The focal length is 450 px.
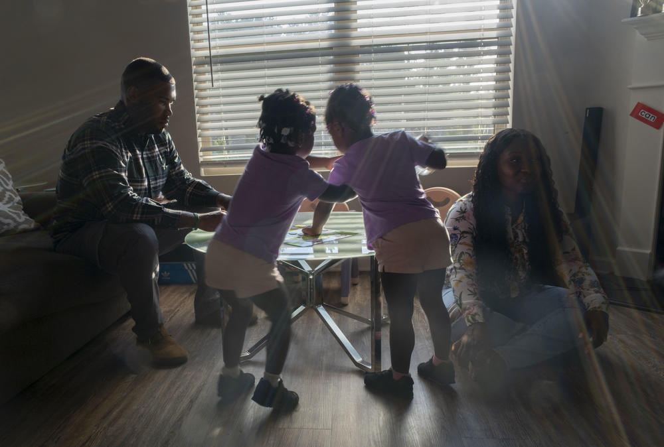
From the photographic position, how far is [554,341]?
65.2 inches

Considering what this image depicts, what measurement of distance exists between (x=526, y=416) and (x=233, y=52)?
281 cm

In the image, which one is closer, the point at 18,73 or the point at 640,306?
the point at 640,306

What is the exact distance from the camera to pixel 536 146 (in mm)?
1660

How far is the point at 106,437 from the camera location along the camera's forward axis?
1.35 m

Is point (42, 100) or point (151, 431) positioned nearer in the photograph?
point (151, 431)

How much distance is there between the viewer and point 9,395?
1.53 metres

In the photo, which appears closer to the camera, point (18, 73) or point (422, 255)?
point (422, 255)

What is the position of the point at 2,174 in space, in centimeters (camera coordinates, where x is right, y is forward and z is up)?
(-175, 238, 26)

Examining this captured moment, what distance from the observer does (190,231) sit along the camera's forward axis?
7.41 ft

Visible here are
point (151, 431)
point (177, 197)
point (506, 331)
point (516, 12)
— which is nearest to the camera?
point (151, 431)

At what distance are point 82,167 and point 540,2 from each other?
2790mm

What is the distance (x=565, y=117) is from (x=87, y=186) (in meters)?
2.82

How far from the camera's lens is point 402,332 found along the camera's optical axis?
148 cm

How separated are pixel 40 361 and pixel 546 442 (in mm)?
1751

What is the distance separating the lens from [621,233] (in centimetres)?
283

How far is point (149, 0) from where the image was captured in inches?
117

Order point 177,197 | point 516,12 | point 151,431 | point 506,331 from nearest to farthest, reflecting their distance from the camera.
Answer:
point 151,431
point 506,331
point 177,197
point 516,12

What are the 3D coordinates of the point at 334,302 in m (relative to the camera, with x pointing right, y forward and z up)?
(0.02, 2.54, -0.45)

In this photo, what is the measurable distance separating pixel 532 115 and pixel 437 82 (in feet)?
2.16

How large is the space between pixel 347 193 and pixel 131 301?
3.31 ft

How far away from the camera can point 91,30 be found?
3059 millimetres

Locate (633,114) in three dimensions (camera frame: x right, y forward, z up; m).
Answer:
(1.81, 2.67, 0.65)
